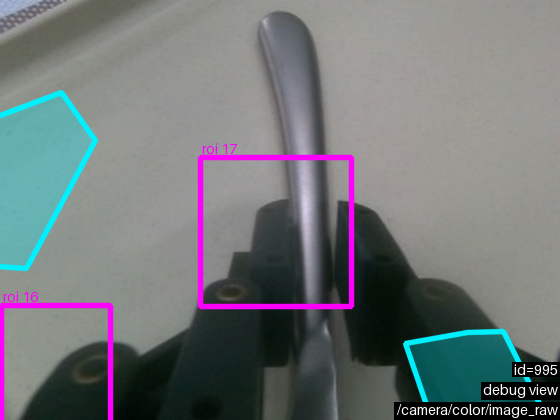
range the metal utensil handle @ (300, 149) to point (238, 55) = 4.7 cm
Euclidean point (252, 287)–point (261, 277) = 0.4 cm
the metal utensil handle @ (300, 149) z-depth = 10.9 cm
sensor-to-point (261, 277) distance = 7.3 cm
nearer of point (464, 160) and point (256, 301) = point (256, 301)
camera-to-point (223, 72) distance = 12.9 cm
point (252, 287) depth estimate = 7.0 cm
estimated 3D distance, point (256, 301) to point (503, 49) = 14.0 cm
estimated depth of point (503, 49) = 14.3 cm
